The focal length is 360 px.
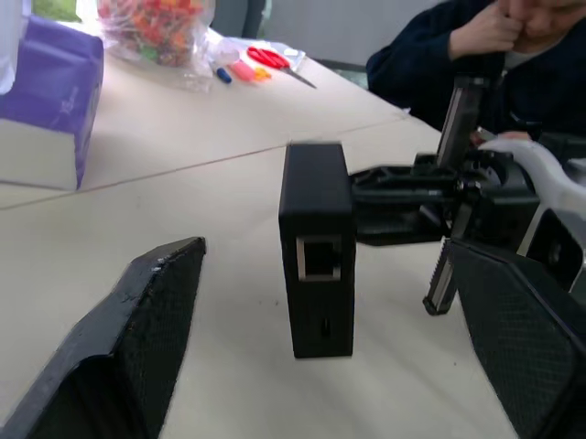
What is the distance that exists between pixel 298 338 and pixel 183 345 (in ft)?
0.17

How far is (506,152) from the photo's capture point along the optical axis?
0.511 ft

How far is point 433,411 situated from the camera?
206 mm

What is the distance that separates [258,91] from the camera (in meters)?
0.54

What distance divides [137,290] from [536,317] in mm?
72

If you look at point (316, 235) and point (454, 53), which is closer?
point (316, 235)

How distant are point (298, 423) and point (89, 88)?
24.3 cm

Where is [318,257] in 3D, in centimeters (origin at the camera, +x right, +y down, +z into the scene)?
(0.7, 1.0, 10.6)

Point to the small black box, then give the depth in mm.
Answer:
(317, 241), 104 mm

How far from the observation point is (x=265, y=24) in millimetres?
790

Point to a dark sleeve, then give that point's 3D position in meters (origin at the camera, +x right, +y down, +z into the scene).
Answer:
(431, 64), at (0.261, -0.298, 0.680)

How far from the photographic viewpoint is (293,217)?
0.10 metres

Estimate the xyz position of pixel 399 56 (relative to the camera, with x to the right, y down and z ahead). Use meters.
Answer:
(0.210, -0.328, 0.712)

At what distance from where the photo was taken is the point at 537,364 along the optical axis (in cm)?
6.2

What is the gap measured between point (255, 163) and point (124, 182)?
132 millimetres

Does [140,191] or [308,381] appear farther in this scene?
[140,191]

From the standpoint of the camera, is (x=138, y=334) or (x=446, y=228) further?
(x=446, y=228)

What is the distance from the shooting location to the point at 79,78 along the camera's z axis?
0.765ft

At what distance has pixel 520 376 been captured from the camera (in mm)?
68
